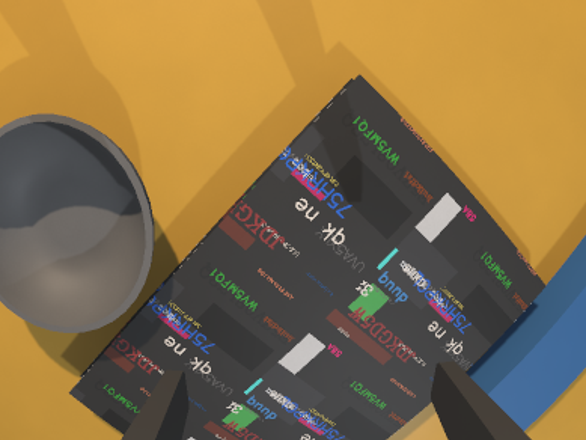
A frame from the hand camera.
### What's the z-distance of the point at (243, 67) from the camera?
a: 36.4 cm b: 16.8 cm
b

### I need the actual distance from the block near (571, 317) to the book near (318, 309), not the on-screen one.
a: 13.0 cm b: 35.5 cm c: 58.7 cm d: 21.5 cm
a

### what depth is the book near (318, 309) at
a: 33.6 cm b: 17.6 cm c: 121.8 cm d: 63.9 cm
b

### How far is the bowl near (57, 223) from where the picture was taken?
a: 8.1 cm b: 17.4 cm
b

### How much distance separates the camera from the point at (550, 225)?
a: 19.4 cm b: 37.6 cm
a

